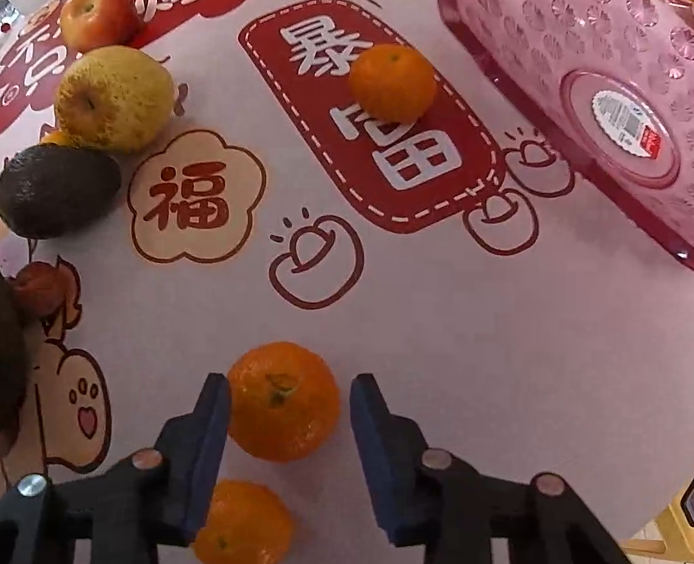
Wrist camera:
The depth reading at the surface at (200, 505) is 0.07 meters.
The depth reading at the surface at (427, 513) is 0.07 meters.
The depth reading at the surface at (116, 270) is 0.18 meters.
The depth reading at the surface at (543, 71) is 0.20 meters.
